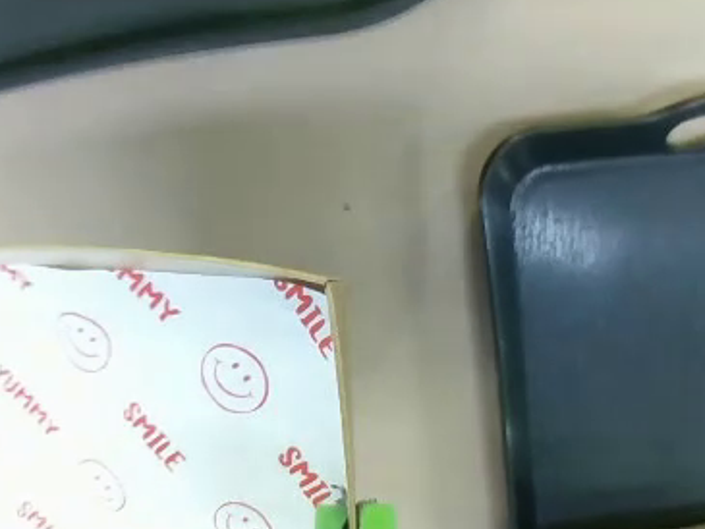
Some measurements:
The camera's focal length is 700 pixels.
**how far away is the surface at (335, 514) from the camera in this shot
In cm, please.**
Looks like 12.5cm.

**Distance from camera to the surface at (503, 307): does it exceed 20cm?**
Yes.

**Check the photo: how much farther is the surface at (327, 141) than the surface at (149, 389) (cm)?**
The surface at (327, 141) is farther by 19.7cm.

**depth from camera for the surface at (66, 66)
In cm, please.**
The depth is 32.9cm.

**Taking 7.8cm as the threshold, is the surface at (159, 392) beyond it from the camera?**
Yes.

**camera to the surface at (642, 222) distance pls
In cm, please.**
33.6cm, roughly.

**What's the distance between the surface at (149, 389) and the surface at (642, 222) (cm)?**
Roughly 27.7cm in a straight line.

